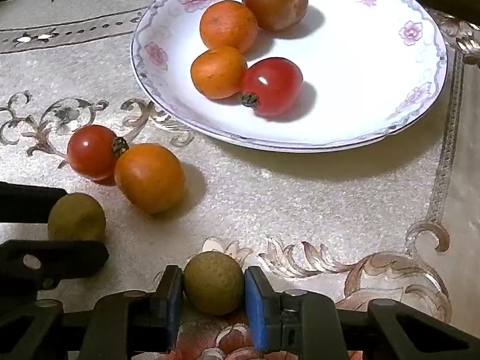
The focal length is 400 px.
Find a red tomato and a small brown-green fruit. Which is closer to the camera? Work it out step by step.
Red tomato: at (272, 80), depth ~ 19.3 cm
Small brown-green fruit: at (212, 275), depth ~ 14.0 cm
Compare the depths: 14.0 < 19.3
Answer: small brown-green fruit
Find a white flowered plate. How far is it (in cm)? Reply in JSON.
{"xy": [369, 51], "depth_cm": 23.1}
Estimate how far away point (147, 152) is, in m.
0.182
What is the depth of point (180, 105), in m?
0.199
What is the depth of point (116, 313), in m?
0.087
